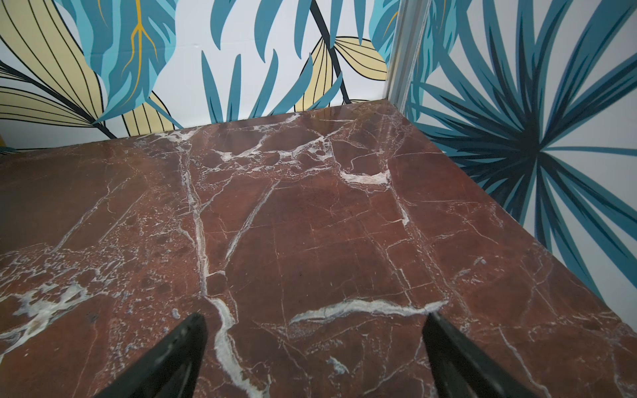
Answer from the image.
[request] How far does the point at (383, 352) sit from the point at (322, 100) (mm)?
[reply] 408 mm
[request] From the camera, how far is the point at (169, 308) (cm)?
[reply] 18.7 cm
